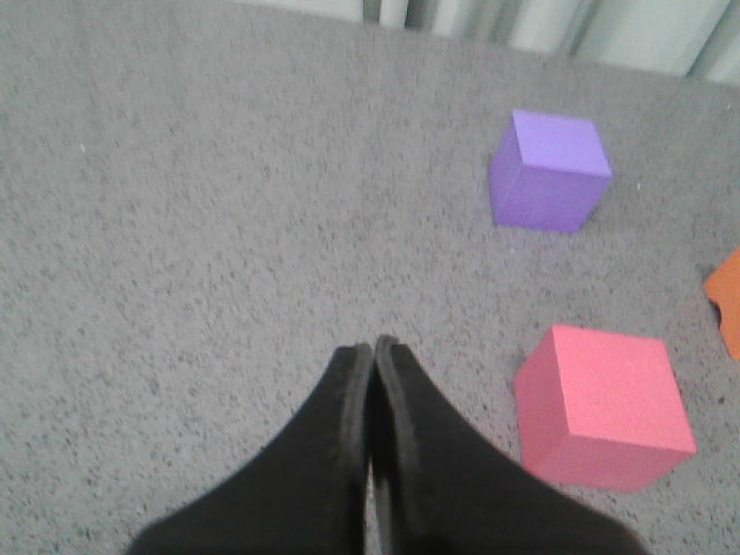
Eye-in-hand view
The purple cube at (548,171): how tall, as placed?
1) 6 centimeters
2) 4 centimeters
1
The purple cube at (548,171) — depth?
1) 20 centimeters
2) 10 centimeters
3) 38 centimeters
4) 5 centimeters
3
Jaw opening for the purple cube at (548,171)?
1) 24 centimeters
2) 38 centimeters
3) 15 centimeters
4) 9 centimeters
4
